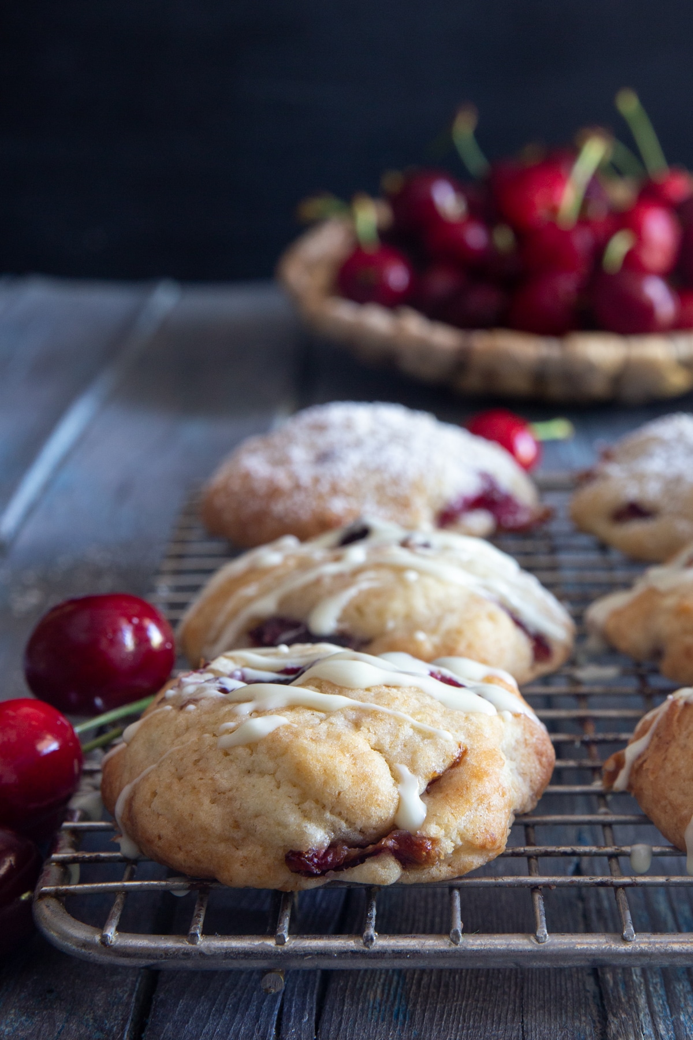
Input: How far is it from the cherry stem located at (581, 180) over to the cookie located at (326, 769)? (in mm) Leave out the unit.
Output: 286
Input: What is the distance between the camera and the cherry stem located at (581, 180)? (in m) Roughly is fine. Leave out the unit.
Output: 0.48
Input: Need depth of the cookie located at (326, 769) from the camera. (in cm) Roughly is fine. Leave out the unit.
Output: 25
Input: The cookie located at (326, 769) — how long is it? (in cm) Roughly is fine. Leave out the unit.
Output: 7
